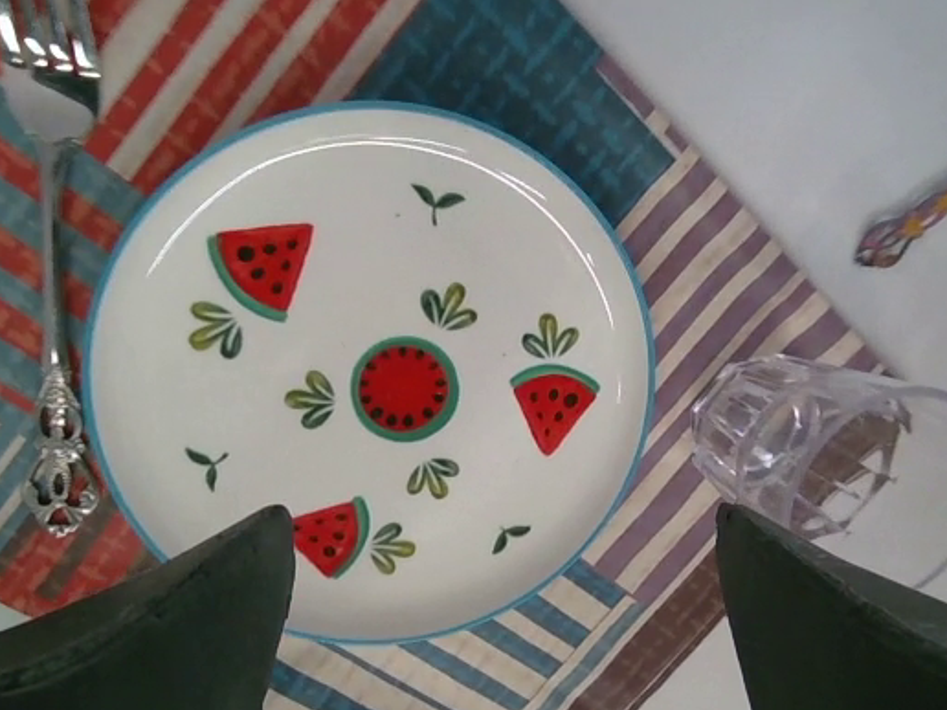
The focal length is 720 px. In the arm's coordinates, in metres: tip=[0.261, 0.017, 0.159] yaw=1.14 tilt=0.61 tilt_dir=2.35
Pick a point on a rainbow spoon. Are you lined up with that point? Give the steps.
Rainbow spoon: pixel (885, 241)
Where the gripper would land if it went straight down: (423, 376)
Error right in the picture ~ 0.206 m
Error up in the picture ~ 0.047 m
Picture right, in the arm's axes = (cos(yaw), sin(yaw)) = (cos(1.14), sin(1.14)) = (0.418, 0.909)
Picture up, in the arm's axes = (-sin(yaw), cos(yaw)) = (-0.909, 0.418)
Move = error right * picture right + error up * picture up = 0.206 * (0.418, 0.909) + 0.047 * (-0.909, 0.418) = (0.043, 0.207) m
Target = tip + move = (0.261, 0.017) + (0.043, 0.207) = (0.304, 0.224) m
Length of the move = sqrt(0.043**2 + 0.207**2) = 0.211 m
Lined up (within 0.02 m)? 0.211 >= 0.02, so no
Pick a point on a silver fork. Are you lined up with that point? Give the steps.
Silver fork: pixel (50, 48)
Where the gripper would land if it went straight down: (423, 376)
Error right in the picture ~ -0.110 m
Error up in the picture ~ 0.111 m
Picture right, in the arm's axes = (cos(yaw), sin(yaw)) = (cos(1.14), sin(1.14)) = (0.418, 0.909)
Picture up, in the arm's axes = (-sin(yaw), cos(yaw)) = (-0.909, 0.418)
Move = error right * picture right + error up * picture up = -0.110 * (0.418, 0.909) + 0.111 * (-0.909, 0.418) = (-0.147, -0.054) m
Target = tip + move = (0.261, 0.017) + (-0.147, -0.054) = (0.114, -0.037) m
Length of the move = sqrt((-0.147)**2 + (-0.054)**2) = 0.157 m
Lined up (within 0.02 m)? 0.157 >= 0.02, so no
